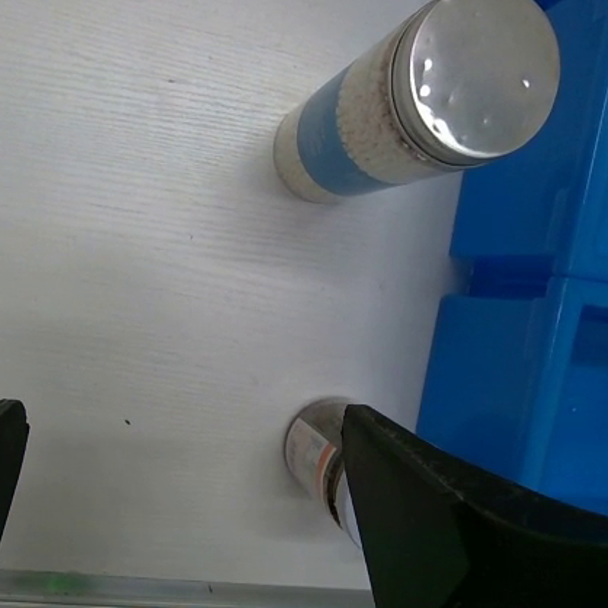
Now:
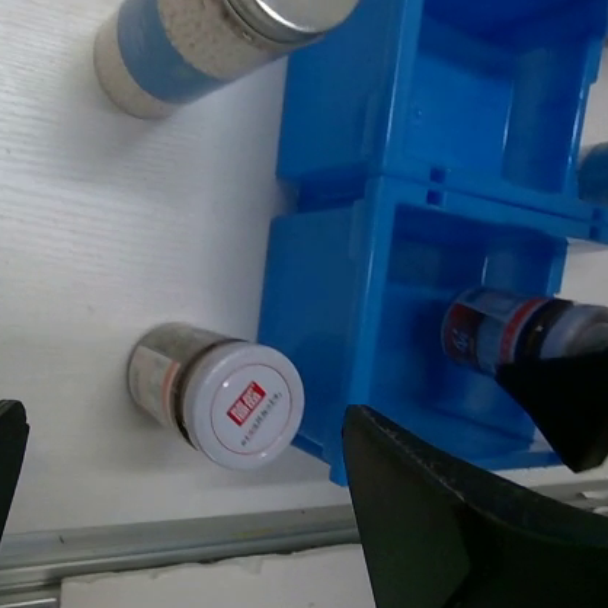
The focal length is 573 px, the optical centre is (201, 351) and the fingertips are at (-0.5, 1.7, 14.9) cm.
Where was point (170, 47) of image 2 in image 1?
[346, 157]
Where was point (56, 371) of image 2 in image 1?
[217, 435]
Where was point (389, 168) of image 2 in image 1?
[575, 270]
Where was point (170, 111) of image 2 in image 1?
[343, 200]
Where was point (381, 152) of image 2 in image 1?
[568, 252]
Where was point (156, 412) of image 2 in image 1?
[308, 487]
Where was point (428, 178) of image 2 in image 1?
out of view
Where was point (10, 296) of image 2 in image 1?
[182, 364]
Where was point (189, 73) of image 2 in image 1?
[363, 178]
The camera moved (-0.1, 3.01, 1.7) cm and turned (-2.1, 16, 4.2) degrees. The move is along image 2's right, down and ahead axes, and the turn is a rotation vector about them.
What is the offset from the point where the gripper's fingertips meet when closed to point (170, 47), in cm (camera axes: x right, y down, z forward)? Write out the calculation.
Match in image 1: (346, 157)
Lens distortion: small
Without the rotation = (346, 157) rotated by (2.1, -16, -4.2) degrees = (169, 135)
Disparity in y = 135 - 47 = 88 px
Pixels from centre = 135 - 351 = -216 px
Depth = (focal length * move down - pixels from centre * move ahead) / disparity = (573 * 3.01 - (-216) * 1.7) / 88 = (1724.73 - (-367.2)) / 88 = 2091.93 / 88 = 23.8 cm
Right of the camera ≈ -1.3 cm
Down from the camera ≈ -12.8 cm
From the fingertips = (right, down, depth) - fingertips = (-1.3, -12.8, 23.8) - (-0.5, 1.7, 14.9) = (-0.8, -14.5, 8.9) cm
Would closing now pinch that exact spot? no
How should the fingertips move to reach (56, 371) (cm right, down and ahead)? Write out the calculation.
Match in image 1: (217, 435)
Lens distortion: small
Without the rotation = (217, 435) rotated by (2.1, -16, -4.2) degrees = (60, 420)
Disparity in y = 420 - 371 = 49 px
Pixels from centre = 420 - 351 = 69 px
Depth = (focal length * move down - pixels from centre * move ahead) / disparity = (573 * 3.01 - 69 * 1.7) / 49 = (1724.73 - 117.3) / 49 = 1607.43 / 49 = 32.8 cm
Right of the camera = (x - centre x) * depth / focal length = (56 - 201) * 32.8 / 573 = -8.3 cm
Down from the camera = (y - centre y) * depth / focal length = (371 - 351) * 32.8 / 573 = 1.1 cm
From the fingertips = (right, down, depth) - fingertips = (-8.3, 1.1, 32.8) - (-0.5, 1.7, 14.9) = (-7.8, -0.6, 17.9) cm
Would closing now pinch that exact spot? no
